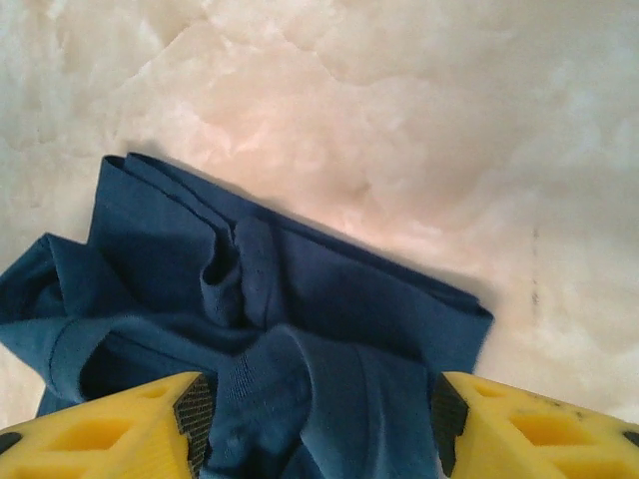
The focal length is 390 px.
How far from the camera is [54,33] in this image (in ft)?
0.845

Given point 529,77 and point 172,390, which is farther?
point 529,77

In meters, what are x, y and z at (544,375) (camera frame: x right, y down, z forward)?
(0.083, 0.048, 0.143)

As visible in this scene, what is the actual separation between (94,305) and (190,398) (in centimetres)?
13.9

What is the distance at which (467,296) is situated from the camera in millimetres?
151

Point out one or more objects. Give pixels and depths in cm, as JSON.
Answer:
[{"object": "shirt", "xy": [300, 299], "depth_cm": 17.6}]

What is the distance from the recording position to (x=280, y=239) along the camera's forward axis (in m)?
0.180

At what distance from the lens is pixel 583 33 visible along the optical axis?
13.6 cm

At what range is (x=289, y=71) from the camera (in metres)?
0.184

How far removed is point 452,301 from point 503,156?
0.058m

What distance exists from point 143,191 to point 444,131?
15.4 cm

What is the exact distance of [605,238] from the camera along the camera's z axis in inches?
5.29

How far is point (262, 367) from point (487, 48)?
0.150 metres

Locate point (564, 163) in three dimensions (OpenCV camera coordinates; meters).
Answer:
(0.087, -0.029, 0.139)

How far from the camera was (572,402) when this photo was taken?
0.458 feet

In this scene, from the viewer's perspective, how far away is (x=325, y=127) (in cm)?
17.7

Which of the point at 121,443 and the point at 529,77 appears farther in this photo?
the point at 529,77
